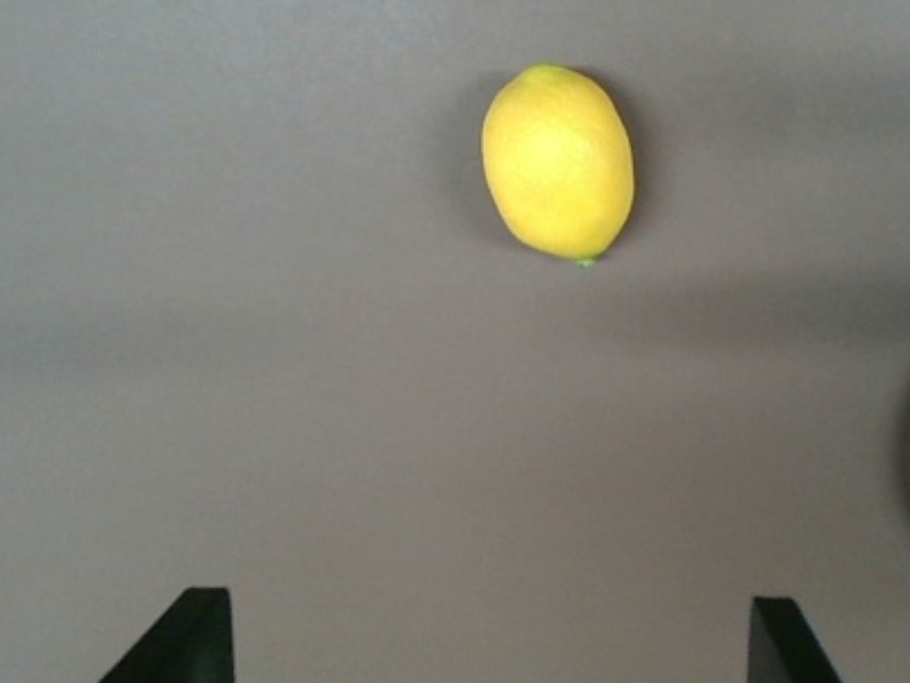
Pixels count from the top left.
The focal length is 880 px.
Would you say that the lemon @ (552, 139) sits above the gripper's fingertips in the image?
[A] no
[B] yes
[B] yes
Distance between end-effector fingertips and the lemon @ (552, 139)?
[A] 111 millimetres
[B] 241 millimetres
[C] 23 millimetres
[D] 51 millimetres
[B] 241 millimetres
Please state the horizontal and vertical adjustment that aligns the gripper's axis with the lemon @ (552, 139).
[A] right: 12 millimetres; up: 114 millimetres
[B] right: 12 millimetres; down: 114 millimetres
[A] right: 12 millimetres; up: 114 millimetres
